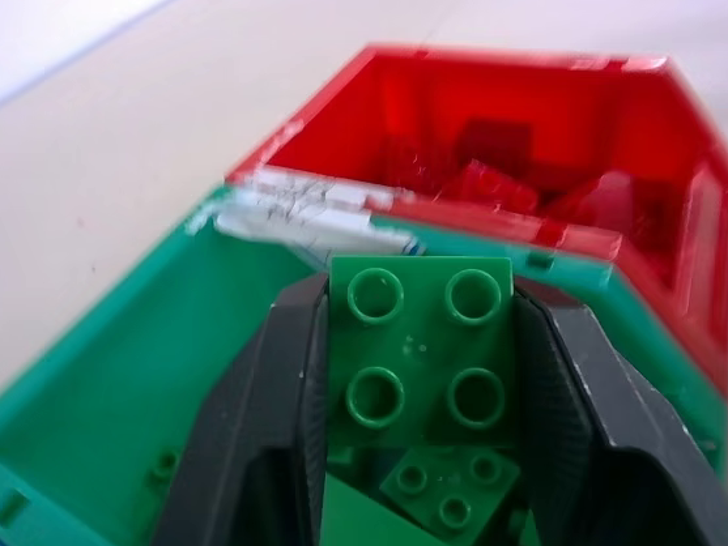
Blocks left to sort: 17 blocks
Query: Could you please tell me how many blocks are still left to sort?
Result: 17 blocks.
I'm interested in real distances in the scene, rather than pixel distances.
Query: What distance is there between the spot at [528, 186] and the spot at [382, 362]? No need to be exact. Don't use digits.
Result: Eighteen centimetres
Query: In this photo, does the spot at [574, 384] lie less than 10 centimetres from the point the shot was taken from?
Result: Yes
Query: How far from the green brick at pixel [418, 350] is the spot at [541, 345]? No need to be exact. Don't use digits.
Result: Two centimetres
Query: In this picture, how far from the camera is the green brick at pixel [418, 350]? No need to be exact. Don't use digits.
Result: Nine centimetres
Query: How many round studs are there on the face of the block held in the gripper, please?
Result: There are four round studs on that face.
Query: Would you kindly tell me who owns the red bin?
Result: I'm sorry, but the photo doesn't show who owns it.
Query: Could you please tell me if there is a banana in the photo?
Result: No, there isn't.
